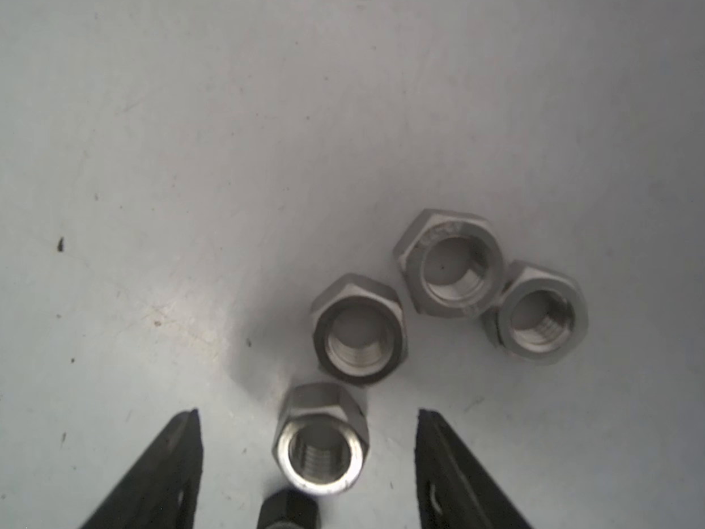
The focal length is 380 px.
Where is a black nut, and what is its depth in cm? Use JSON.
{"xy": [289, 509], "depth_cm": 11.0}
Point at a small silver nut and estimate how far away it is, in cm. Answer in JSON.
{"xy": [452, 290], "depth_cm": 10.1}
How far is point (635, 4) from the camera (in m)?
0.090
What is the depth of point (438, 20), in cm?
9.4
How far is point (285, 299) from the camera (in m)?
0.106
